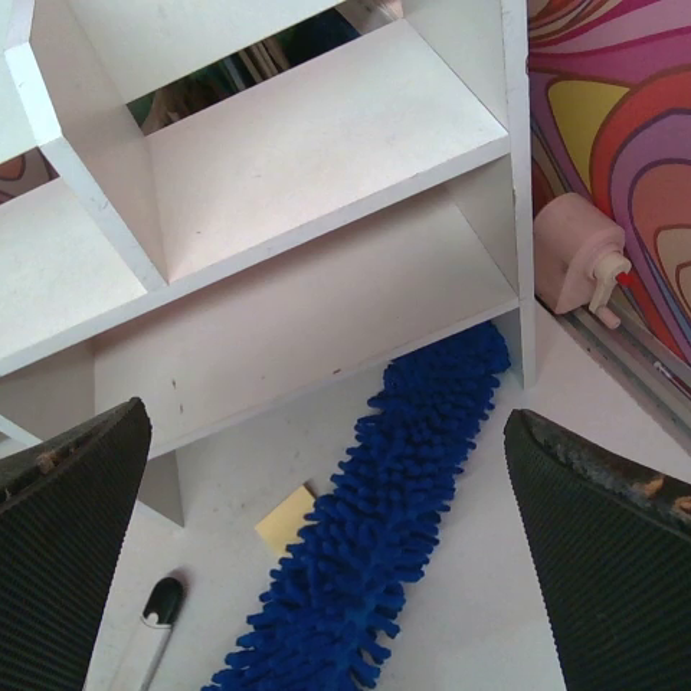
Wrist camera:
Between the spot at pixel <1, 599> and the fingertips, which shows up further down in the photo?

The spot at pixel <1, 599>.

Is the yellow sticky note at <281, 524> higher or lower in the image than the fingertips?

Lower.

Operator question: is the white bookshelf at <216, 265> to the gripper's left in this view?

Yes.

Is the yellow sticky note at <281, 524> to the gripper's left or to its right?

Left.

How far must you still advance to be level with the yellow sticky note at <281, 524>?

10.3 centimeters.

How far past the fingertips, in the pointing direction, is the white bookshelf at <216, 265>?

13.2 centimeters.

